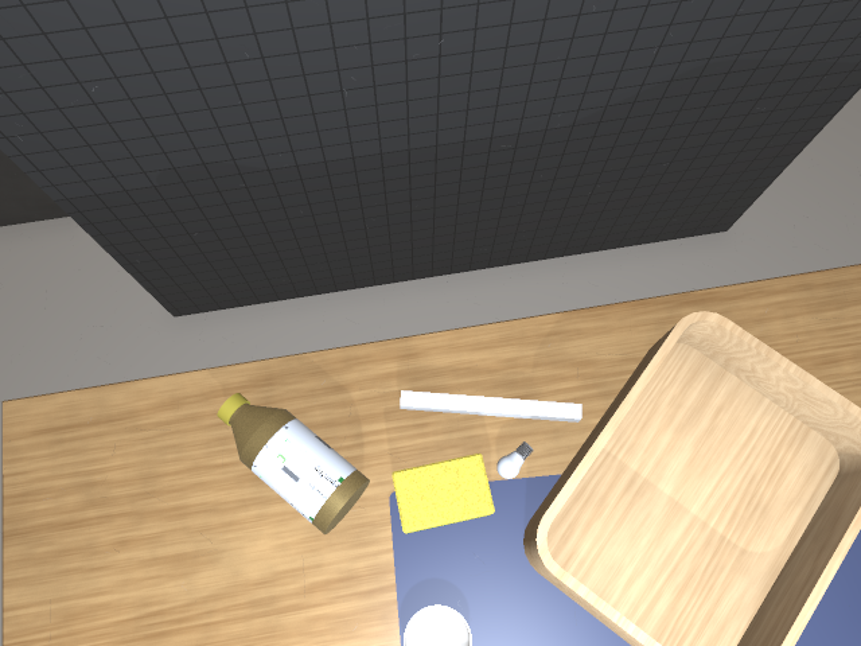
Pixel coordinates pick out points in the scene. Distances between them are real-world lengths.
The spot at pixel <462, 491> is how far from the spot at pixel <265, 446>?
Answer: 184 mm
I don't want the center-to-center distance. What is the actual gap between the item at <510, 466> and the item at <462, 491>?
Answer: 14 mm
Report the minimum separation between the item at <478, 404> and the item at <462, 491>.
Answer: 43 mm
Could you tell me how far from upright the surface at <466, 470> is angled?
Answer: 90 degrees
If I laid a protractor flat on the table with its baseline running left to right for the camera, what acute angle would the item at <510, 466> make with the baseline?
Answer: 44 degrees
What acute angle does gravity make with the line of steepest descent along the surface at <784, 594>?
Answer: 0 degrees
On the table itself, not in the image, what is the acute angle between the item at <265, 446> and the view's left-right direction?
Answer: 39 degrees
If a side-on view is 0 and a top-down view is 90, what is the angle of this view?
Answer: 73 degrees
